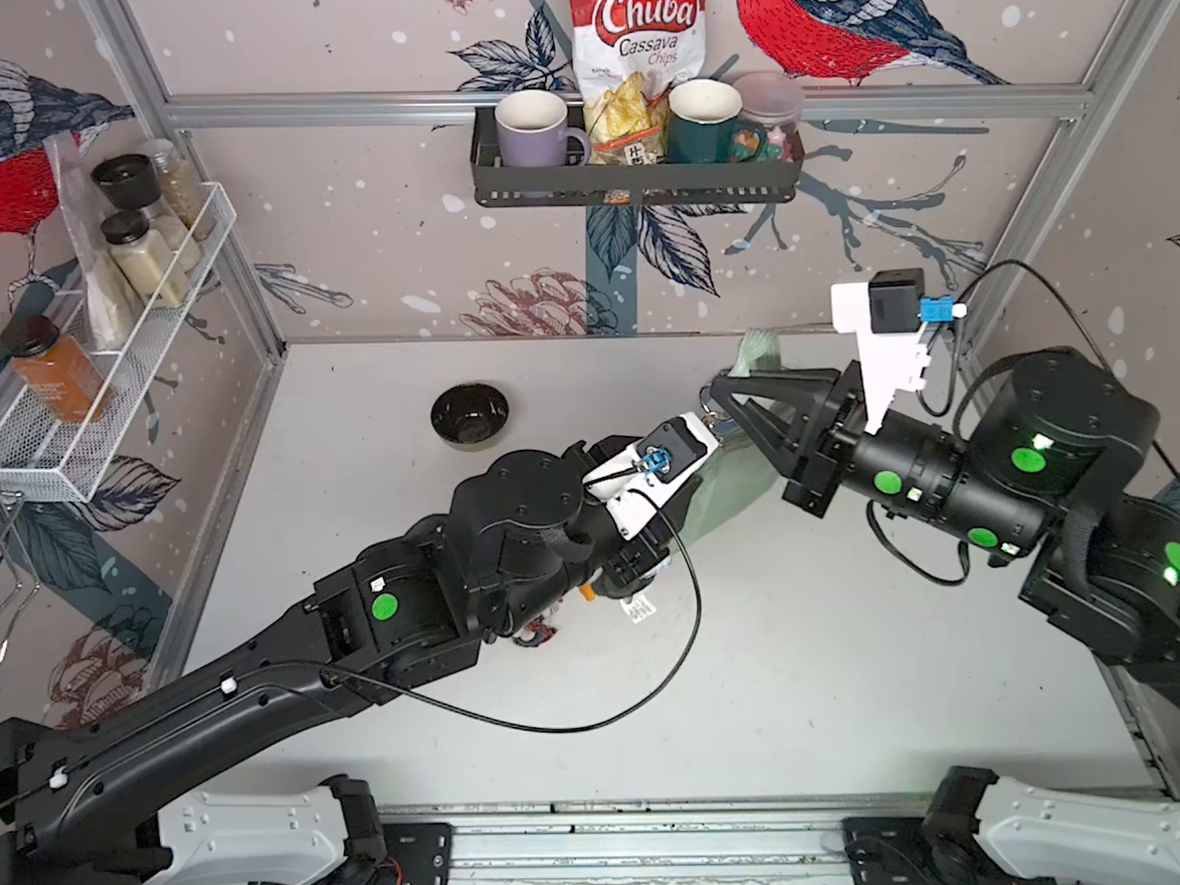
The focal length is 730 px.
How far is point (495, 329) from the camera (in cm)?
126.4
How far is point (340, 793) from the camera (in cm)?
65.3
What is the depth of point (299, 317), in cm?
123.9
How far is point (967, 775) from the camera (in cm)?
67.7
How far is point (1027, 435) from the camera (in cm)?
36.4
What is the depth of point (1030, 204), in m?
1.061
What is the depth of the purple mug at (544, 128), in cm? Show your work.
Edges: (544, 89), (544, 166)
Real size ~ 9.0 cm
Size in pixels = 166 - 89 = 77 px
Depth = focal length * real size / size in pixels = 730 * 9.0 / 77 = 85.3 cm
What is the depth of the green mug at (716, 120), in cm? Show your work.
Edges: (716, 76), (716, 163)
Real size ~ 10.1 cm
Size in pixels = 163 - 76 = 87 px
Depth = focal length * real size / size in pixels = 730 * 10.1 / 87 = 84.7 cm
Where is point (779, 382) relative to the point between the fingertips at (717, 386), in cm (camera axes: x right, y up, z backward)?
3.5, 0.2, 2.8
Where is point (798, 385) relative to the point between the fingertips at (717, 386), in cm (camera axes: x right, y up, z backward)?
4.5, 0.0, 3.7
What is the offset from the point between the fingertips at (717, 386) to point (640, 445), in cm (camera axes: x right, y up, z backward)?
-5.6, -3.8, 4.3
